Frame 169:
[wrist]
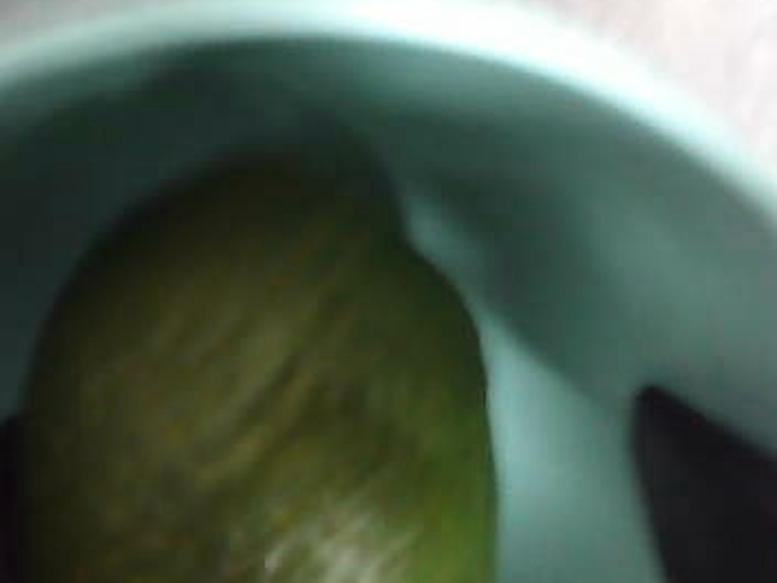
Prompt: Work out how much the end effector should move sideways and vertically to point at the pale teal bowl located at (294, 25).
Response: Go 0.008 meters to the left and 0.046 meters up.

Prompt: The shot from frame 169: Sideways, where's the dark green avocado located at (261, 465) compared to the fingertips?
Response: It's 0.009 meters to the left.

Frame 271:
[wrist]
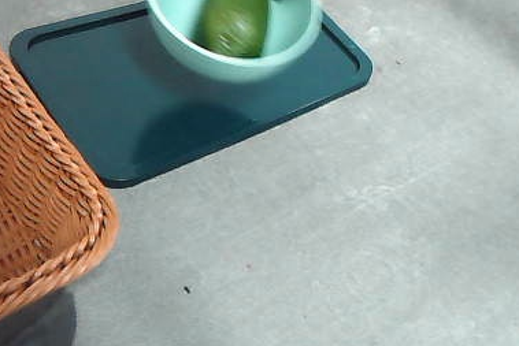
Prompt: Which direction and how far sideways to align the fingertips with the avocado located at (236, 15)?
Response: 0.053 meters to the left, roughly.

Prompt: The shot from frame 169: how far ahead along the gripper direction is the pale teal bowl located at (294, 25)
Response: Estimated 0.016 meters.

